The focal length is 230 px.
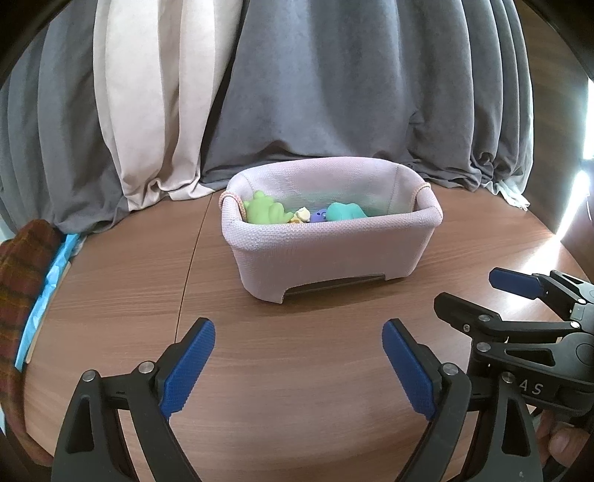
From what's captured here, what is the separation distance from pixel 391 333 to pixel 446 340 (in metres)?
0.180

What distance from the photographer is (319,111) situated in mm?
443

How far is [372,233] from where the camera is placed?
192 millimetres

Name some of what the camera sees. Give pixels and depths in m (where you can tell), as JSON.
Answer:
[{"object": "green frog toy", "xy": [263, 211], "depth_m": 0.225}, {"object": "pink fabric basket", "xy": [334, 252], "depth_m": 0.205}, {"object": "teal toy", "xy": [345, 211], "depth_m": 0.271}, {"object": "beige curtain", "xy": [156, 111], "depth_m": 0.308}, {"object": "plaid cloth", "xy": [22, 267]}, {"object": "blue strip", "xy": [48, 281]}]

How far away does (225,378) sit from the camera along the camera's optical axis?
19.4cm

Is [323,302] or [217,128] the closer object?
[323,302]

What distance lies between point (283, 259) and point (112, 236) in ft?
1.474

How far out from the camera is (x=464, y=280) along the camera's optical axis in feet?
0.878

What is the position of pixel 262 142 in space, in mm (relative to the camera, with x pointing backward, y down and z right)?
(-433, -240, -72)

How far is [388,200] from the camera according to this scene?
294 millimetres

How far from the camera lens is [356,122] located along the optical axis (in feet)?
1.491

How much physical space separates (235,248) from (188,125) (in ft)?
1.119

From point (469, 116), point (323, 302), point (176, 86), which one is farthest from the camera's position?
point (469, 116)

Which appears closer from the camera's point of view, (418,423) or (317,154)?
(418,423)

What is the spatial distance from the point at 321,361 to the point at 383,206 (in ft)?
0.723

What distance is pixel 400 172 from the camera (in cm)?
26.4

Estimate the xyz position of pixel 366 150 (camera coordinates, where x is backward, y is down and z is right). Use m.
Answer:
(-0.503, -0.265, 0.171)

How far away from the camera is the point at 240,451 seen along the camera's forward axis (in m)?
0.141
